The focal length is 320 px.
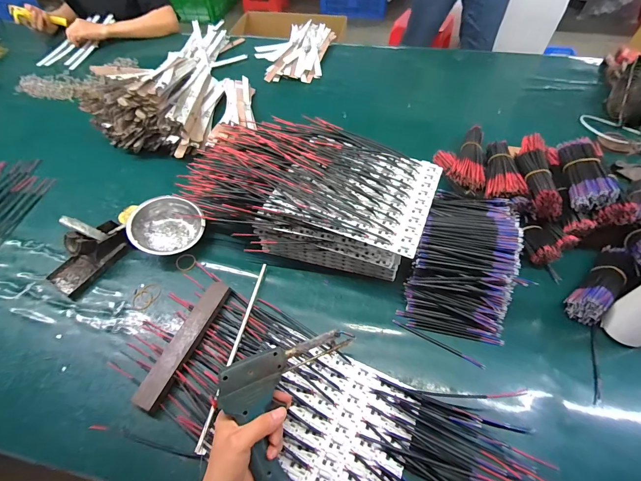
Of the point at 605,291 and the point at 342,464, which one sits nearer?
the point at 342,464

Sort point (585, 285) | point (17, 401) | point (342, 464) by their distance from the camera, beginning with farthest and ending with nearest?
point (585, 285)
point (17, 401)
point (342, 464)

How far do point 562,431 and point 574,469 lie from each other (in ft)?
0.132

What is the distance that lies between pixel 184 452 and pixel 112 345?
7.94 inches

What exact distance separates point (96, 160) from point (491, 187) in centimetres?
83.6

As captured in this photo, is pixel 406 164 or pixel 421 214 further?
pixel 406 164

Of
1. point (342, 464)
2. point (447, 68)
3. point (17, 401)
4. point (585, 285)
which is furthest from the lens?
point (447, 68)

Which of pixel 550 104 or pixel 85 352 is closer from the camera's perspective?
pixel 85 352

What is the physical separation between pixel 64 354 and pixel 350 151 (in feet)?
1.834

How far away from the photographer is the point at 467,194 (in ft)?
2.075

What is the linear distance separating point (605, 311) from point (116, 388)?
0.718 m

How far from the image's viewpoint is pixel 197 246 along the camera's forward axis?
58.5 cm

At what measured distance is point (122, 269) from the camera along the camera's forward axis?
56.5 cm

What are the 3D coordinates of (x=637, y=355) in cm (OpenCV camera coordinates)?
(46.9, 17.0, 46.7)

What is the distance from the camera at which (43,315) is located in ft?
1.687

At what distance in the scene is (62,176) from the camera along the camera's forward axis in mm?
692

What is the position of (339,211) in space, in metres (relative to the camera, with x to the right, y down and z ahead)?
(0.029, -0.045, 0.492)

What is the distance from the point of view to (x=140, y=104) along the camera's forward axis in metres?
0.658

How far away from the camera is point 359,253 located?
0.503m

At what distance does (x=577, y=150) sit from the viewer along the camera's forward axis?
1.867ft

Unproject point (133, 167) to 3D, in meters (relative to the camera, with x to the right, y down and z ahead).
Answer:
(-0.419, -0.163, 0.707)

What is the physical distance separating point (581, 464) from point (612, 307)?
0.226 metres

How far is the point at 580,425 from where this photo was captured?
1.343ft
